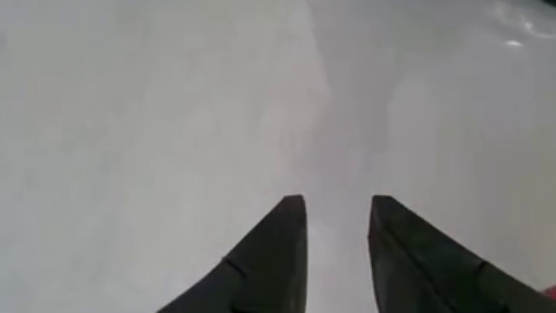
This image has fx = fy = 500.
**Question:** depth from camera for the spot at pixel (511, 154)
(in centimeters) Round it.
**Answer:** 39 cm

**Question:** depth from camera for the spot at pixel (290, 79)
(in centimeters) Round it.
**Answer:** 35 cm

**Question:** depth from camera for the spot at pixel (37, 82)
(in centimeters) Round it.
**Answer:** 29 cm

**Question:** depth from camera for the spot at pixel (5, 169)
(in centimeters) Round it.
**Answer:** 25 cm

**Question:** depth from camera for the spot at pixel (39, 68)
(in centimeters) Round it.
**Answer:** 29 cm

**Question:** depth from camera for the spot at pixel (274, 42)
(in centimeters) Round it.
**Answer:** 37 cm

